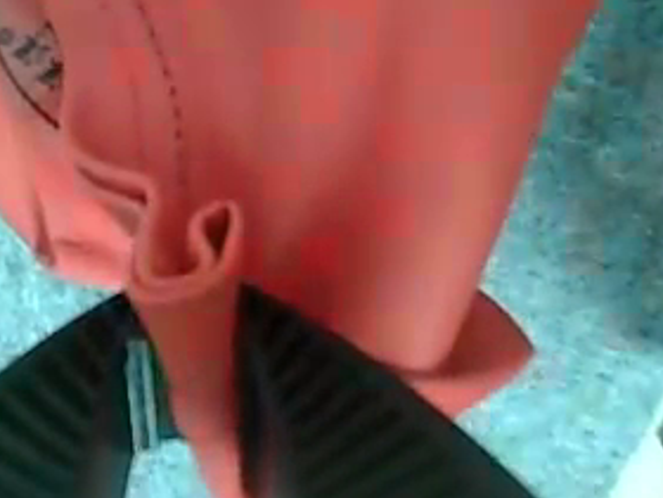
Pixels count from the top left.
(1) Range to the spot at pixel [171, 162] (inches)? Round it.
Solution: 5 in.
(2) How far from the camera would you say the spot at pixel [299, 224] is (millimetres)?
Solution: 143 mm.
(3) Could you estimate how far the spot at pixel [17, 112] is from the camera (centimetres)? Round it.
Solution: 14 cm.
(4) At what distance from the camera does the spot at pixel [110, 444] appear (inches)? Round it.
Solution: 4 in.
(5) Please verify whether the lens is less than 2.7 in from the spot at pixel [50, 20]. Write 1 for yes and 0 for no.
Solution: 0
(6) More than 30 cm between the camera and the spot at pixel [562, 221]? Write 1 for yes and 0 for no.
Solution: 0
